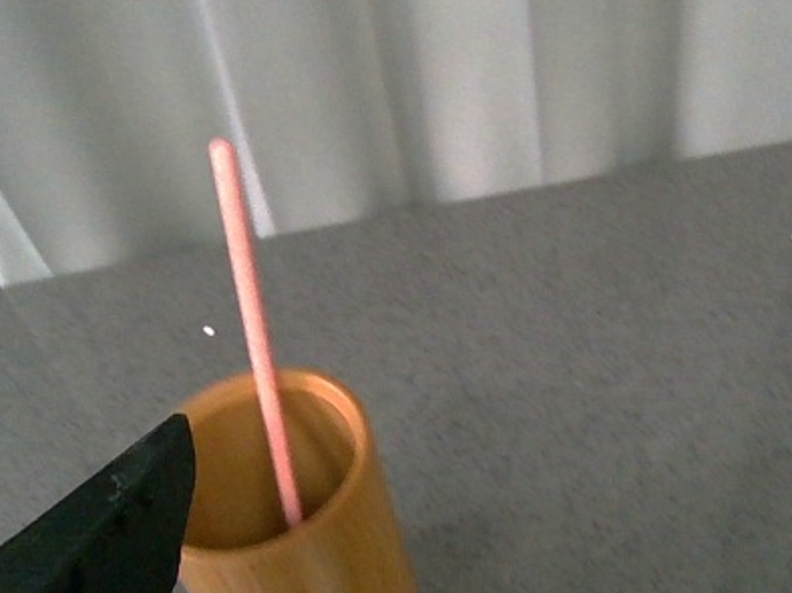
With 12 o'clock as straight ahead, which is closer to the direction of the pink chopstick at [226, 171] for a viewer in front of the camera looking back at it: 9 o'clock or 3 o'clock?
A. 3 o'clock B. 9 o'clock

A

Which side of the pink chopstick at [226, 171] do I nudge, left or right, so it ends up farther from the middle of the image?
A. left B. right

B

